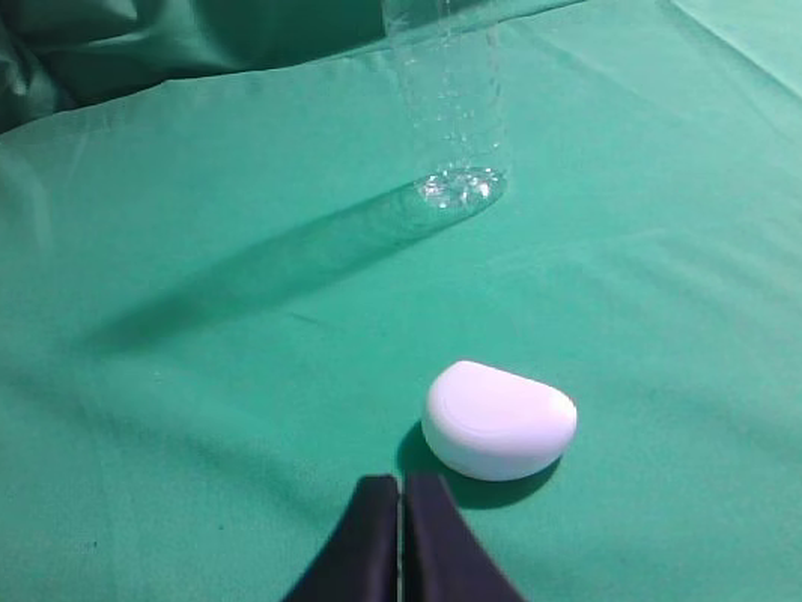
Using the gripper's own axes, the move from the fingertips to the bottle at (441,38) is 2 centimeters to the right, 8 centimeters up and 29 centimeters forward.
